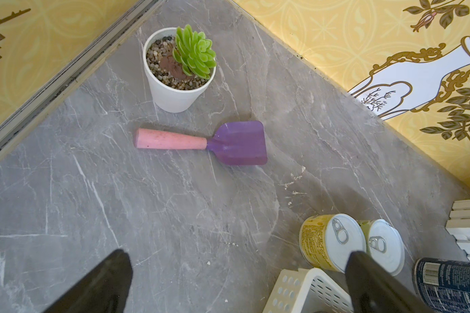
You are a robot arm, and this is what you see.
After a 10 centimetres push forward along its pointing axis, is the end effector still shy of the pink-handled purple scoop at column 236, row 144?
Yes
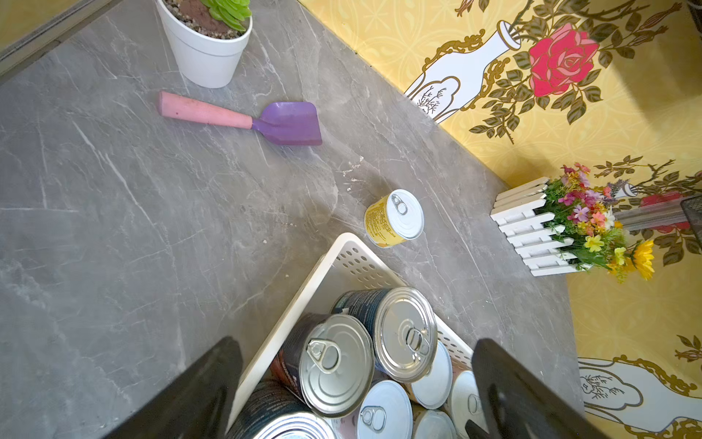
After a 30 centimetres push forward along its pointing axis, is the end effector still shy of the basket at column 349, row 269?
No
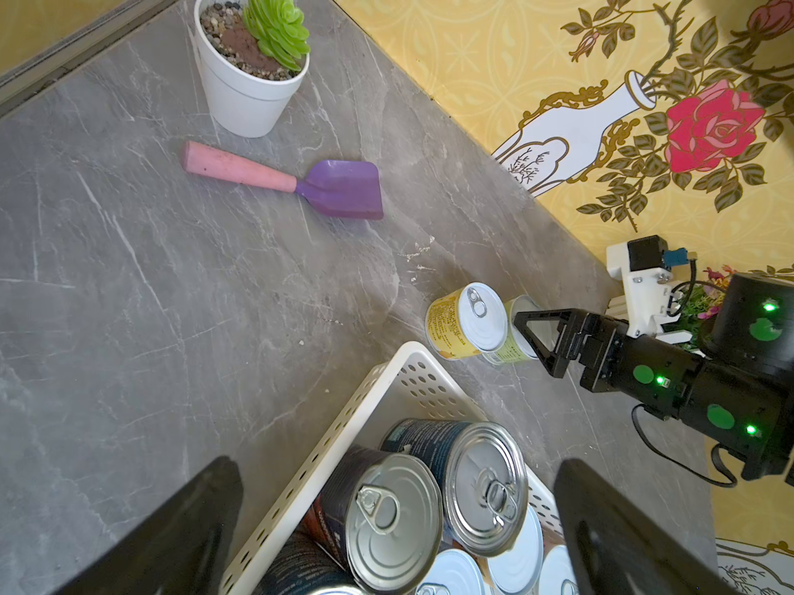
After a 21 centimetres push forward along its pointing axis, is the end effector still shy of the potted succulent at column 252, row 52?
Yes
